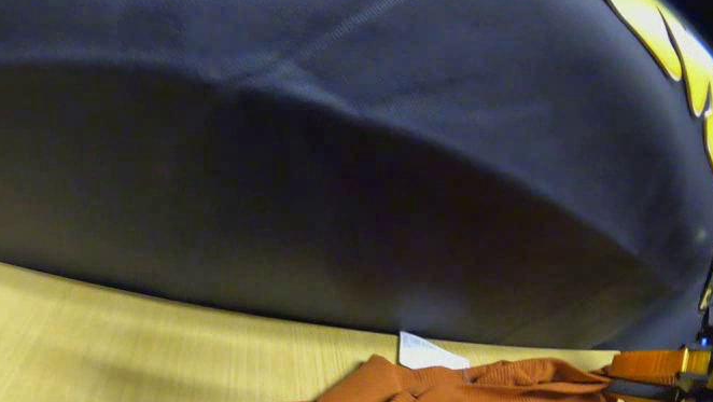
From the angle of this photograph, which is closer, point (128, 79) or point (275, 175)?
point (128, 79)

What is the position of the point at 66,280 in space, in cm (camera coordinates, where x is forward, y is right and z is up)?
(17.0, -19.9, -5.1)

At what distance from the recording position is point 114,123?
114 millimetres

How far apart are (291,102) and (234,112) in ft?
0.070

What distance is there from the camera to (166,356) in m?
0.162

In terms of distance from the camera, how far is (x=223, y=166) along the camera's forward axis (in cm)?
13.7

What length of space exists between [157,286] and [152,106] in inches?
5.62

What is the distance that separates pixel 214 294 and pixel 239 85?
0.158 m

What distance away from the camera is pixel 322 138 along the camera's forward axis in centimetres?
13.3

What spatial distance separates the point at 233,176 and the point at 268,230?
0.130ft

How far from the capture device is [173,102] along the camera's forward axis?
114 mm

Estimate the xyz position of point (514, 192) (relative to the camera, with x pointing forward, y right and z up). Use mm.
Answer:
(167, 82, 9)

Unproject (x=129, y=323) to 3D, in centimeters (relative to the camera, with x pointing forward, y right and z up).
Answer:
(16.9, -14.2, -8.2)

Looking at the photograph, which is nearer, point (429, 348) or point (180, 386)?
point (180, 386)

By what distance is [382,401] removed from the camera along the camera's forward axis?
0.616 feet

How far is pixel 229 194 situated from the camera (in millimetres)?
148

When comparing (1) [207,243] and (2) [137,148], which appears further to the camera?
(1) [207,243]

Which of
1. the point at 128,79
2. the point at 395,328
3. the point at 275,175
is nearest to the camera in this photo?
the point at 128,79

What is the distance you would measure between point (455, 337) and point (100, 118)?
1.066 ft

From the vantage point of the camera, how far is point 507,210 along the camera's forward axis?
0.578 feet

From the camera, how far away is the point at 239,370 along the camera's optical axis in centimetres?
18.1

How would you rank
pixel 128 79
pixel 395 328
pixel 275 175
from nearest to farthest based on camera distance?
pixel 128 79 → pixel 275 175 → pixel 395 328

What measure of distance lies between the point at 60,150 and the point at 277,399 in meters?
0.203
